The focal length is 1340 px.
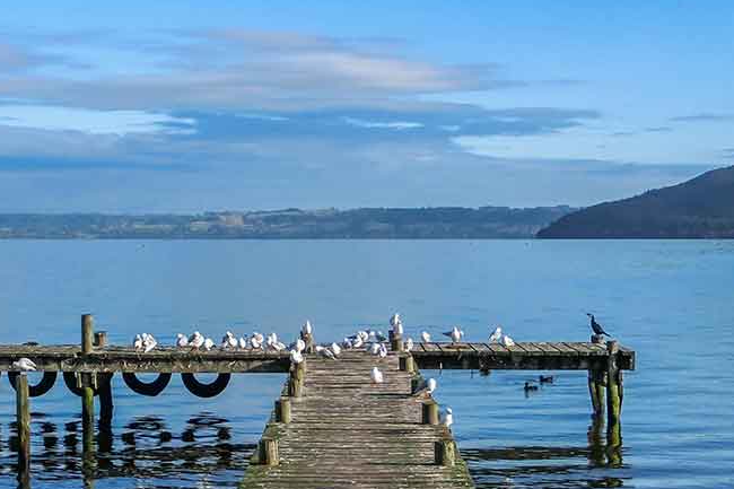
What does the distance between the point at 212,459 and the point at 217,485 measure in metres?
4.19

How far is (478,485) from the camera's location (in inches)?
1223

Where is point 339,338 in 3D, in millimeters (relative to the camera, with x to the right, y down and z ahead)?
(-1489, 5037, 71641)

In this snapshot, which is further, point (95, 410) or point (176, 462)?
point (95, 410)

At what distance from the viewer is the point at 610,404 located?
37.9 metres

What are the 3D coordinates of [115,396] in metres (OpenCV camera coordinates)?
(-9.28, 5.62, 48.89)

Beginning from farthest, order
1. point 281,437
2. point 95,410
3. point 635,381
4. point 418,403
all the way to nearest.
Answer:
point 635,381, point 95,410, point 418,403, point 281,437

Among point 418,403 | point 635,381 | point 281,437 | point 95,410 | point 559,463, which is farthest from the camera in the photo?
point 635,381

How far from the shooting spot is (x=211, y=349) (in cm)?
3814

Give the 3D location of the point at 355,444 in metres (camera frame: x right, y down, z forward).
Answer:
(-0.20, 3.33, 22.14)

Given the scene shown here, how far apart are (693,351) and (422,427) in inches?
1710

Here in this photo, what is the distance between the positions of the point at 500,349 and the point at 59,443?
12985 mm

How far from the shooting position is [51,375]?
43.1 m

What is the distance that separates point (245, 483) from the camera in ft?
60.6

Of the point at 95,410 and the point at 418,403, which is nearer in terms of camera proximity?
the point at 418,403

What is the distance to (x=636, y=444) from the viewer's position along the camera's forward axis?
37011 millimetres

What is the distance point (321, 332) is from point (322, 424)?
170 ft

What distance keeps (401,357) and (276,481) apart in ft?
57.1

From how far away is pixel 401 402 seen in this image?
91.3 ft

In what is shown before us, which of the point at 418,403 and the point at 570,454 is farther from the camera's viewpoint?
the point at 570,454

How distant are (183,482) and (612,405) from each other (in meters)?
12.9

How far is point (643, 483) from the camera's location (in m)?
30.8

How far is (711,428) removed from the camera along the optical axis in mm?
39485
